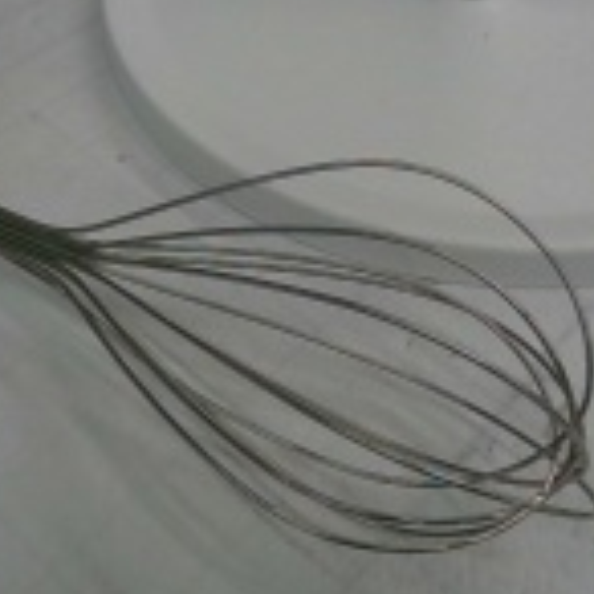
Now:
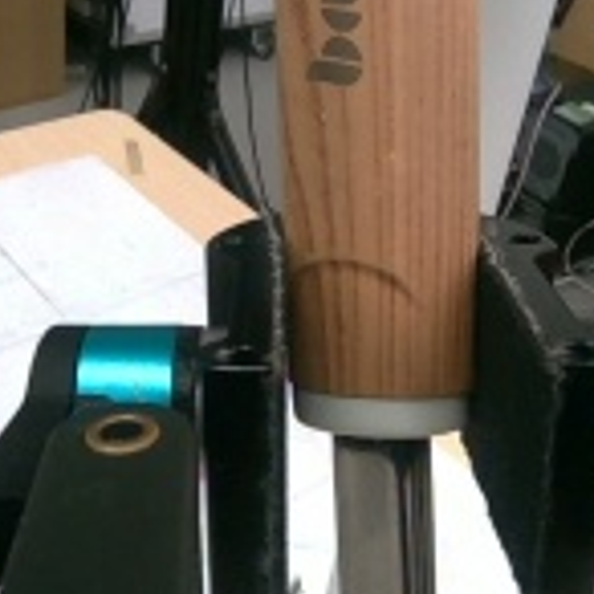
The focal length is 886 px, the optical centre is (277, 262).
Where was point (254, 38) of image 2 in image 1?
out of view
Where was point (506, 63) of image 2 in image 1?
out of view
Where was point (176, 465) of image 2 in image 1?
on the gripper
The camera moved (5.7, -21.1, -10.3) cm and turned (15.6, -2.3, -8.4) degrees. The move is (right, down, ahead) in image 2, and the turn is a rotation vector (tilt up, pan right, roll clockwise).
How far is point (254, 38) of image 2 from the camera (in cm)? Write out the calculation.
In image 1: out of view, so can't triangulate
Depth ~ 268.8 cm
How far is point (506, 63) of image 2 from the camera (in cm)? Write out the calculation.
In image 1: out of view, so can't triangulate
Depth ~ 18.1 cm
